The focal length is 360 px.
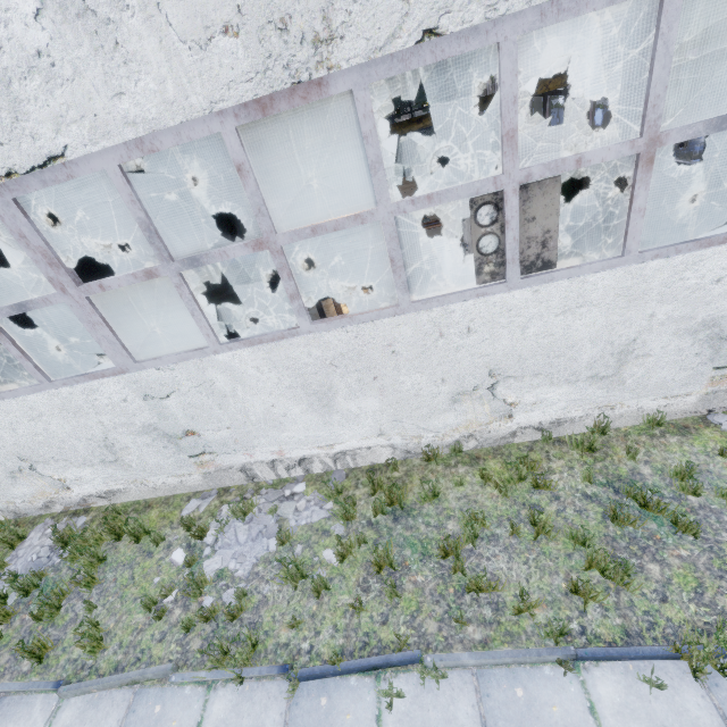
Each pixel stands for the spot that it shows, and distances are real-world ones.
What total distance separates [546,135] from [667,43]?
952 cm

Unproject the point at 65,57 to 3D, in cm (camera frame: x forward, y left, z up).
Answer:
(319, 262, 269)

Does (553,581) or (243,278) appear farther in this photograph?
(243,278)

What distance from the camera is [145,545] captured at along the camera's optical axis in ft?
19.9

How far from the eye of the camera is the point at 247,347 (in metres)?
4.95

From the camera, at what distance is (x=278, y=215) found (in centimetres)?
923

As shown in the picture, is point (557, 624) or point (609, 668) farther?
point (557, 624)

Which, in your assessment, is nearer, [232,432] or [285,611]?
[285,611]

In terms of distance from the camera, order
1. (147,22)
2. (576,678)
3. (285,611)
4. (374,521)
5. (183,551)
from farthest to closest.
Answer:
(183,551) > (374,521) > (285,611) > (576,678) > (147,22)

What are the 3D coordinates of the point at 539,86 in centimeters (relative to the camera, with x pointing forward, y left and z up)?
(383, -185, 291)

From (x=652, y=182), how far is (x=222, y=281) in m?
9.82

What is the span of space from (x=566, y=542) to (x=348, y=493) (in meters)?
3.09

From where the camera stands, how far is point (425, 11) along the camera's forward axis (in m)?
2.98

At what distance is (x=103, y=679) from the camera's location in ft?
14.5

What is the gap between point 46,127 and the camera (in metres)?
3.50

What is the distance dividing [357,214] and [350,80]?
115 centimetres

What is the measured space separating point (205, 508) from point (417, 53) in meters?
6.96

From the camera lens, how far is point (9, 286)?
40.5 feet

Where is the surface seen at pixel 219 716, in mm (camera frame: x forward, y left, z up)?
(3973, 1570, -3855)

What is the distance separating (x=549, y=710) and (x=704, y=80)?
336 inches

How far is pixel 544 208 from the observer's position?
3910 millimetres

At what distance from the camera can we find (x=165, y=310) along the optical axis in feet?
33.9

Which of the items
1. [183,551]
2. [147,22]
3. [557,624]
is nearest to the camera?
[147,22]
